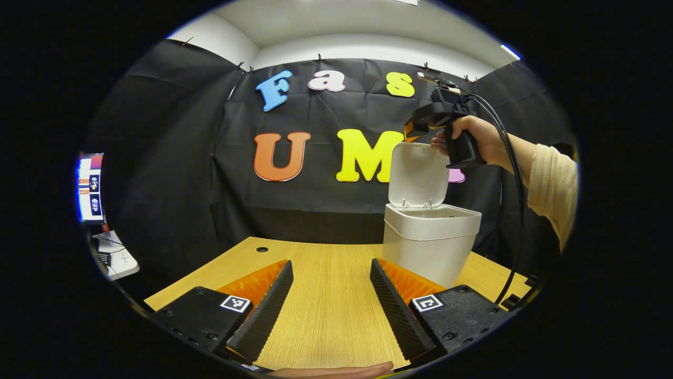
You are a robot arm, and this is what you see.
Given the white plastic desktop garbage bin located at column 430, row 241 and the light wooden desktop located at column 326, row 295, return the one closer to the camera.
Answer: Going with the white plastic desktop garbage bin.
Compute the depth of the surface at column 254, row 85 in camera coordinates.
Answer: Estimated at 72.0 centimetres.
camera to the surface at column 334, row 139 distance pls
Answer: That's 74.7 centimetres.
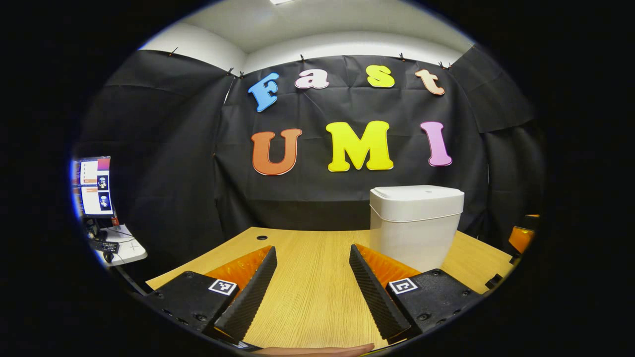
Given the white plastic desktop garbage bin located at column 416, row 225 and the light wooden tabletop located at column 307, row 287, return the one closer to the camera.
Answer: Going with the white plastic desktop garbage bin.
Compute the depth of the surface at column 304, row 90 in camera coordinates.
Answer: Estimated at 76.8 centimetres.
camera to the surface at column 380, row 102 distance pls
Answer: That's 72.5 centimetres.
